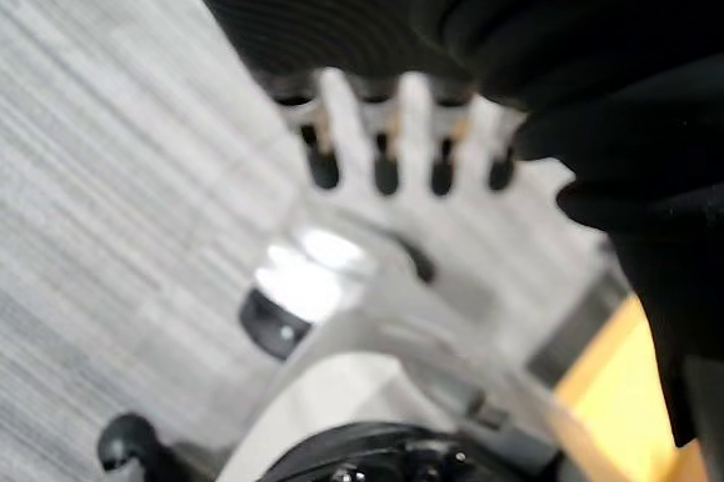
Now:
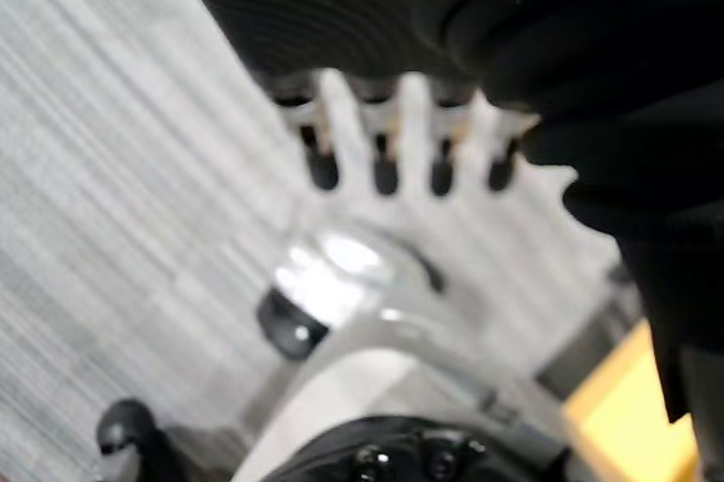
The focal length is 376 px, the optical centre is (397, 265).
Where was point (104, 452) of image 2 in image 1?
[107, 468]
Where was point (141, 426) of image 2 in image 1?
[142, 439]
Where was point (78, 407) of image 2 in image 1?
[76, 426]
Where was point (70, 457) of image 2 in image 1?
[73, 477]
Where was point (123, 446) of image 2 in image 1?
[125, 461]
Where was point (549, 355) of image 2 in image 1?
[547, 331]
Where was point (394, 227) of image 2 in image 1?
[379, 217]
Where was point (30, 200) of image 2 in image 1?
[6, 222]
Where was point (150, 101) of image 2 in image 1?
[117, 110]
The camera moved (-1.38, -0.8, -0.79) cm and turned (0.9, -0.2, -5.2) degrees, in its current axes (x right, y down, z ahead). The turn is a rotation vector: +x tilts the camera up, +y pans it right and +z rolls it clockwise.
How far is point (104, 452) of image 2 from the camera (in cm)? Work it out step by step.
Match in image 1: (107, 468)
Lens distortion: small
With the camera's turn undone = (107, 468) rotated by (-0.9, 0.2, 5.2) degrees = (89, 448)
Disparity in x = 89 - 104 = -15 px
Pixels from centre = 89 - 397 = -308 px
Depth = (focal length · move right - pixels from centre · move ahead) / disparity = (376 · (-1.38) - (-308) · (-0.79)) / (-15) = (-518.88 - 243.32) / (-15) = -762.2 / (-15) = 50.8 cm
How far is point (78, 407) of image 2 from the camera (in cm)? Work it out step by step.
Match in image 1: (76, 426)
Lens distortion: small
With the camera's turn undone = (76, 426) rotated by (-0.9, 0.2, 5.2) degrees = (63, 403)
Disparity in x = 63 - 78 = -15 px
Pixels from centre = 63 - 397 = -334 px
Depth = (focal length · move right - pixels from centre · move ahead) / disparity = (376 · (-1.38) - (-334) · (-0.79)) / (-15) = (-518.88 - 263.86) / (-15) = -782.74 / (-15) = 52.2 cm
